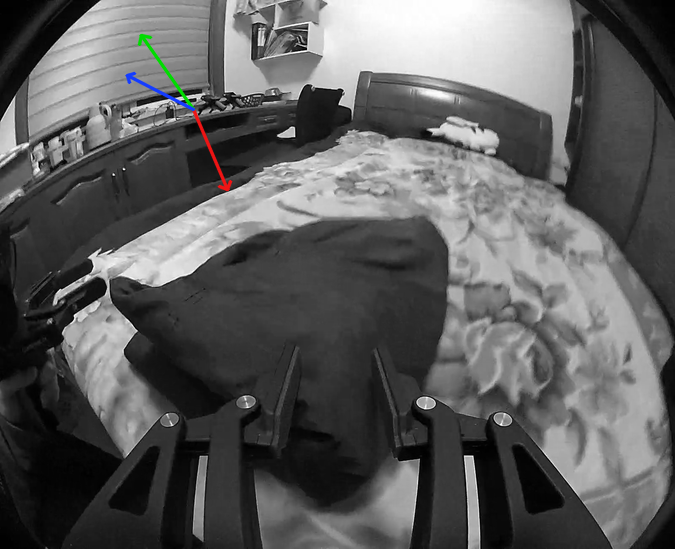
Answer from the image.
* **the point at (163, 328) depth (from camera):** 12.4 cm
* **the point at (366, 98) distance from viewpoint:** 141.0 cm
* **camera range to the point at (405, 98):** 133.8 cm
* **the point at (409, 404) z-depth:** 7.2 cm
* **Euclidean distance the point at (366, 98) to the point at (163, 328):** 177.8 cm
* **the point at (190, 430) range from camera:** 6.1 cm
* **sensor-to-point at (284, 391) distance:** 7.9 cm
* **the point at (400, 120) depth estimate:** 140.8 cm
